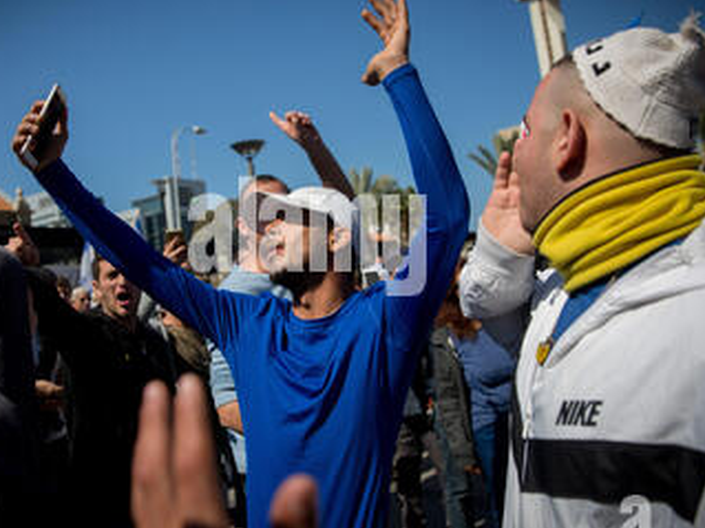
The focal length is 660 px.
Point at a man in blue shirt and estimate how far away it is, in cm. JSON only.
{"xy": [328, 323], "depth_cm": 120.8}
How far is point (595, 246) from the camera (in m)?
0.861
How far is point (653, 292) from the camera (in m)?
0.779
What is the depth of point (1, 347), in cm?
121.7
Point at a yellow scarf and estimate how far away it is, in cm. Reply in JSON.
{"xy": [624, 219], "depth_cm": 84.1}
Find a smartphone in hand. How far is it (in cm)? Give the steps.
Pixel: (45, 129)
Edges: (29, 166), (60, 87)
Size in the image = sqrt((60 - 29)^2 + (166 - 87)^2) = 85 px
True size: about 14.9 cm
Distance from the camera = focal length * true size / size in the image = 660 * 14.9 / 85 = 115.7 cm
